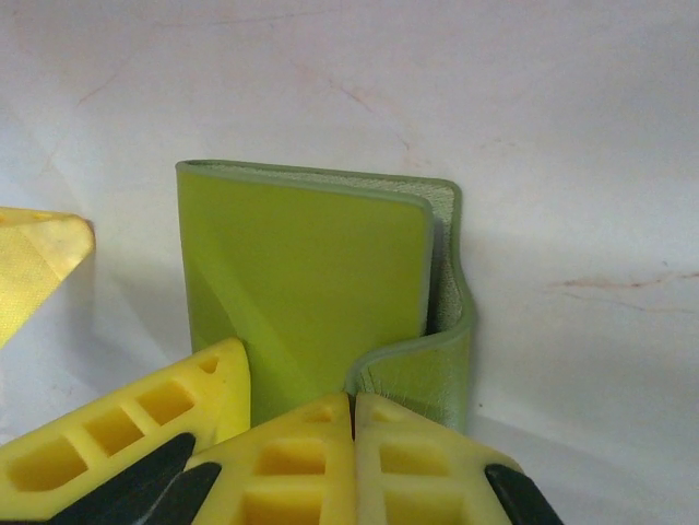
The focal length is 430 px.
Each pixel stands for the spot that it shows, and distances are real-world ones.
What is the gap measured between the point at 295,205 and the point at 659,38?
0.074 metres

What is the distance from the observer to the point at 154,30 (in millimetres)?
127

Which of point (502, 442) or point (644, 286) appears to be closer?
point (644, 286)

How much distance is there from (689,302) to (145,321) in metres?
0.171

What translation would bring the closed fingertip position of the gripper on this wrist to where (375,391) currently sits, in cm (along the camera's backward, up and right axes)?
(-0.4, 0.4, 0.5)

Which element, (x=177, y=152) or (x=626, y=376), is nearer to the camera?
(x=626, y=376)

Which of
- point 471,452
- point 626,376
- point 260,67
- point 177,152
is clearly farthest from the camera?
point 177,152

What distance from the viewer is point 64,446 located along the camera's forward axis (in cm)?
8.2

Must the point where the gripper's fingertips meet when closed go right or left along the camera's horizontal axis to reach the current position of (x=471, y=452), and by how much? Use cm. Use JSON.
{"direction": "right", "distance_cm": 1.8}

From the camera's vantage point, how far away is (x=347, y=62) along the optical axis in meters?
0.100

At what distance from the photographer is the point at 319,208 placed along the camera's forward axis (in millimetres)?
97

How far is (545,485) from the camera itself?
10.3 centimetres

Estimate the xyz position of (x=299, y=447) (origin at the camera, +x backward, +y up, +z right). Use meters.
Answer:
(-0.072, -0.031, -0.008)

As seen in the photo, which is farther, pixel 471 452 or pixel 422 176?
pixel 422 176

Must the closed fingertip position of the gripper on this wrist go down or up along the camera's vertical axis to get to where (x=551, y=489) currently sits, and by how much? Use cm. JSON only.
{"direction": "down", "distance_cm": 2.1}

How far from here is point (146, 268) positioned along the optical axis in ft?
0.525

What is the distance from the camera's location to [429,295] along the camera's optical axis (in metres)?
0.102

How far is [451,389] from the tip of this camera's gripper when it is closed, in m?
0.024

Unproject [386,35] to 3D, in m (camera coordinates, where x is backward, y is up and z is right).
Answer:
(-0.094, 0.050, 0.008)

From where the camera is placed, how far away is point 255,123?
4.62 inches

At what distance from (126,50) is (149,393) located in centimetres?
10.7

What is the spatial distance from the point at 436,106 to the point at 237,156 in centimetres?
6.0

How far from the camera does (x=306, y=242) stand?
0.332 feet

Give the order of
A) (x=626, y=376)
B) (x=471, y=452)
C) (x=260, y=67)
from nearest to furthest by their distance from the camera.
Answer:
(x=471, y=452), (x=626, y=376), (x=260, y=67)

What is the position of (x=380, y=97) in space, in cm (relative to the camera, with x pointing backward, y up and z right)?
(-9.8, 3.8, 0.8)

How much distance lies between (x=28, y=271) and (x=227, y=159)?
98 mm

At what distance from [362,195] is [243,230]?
35mm
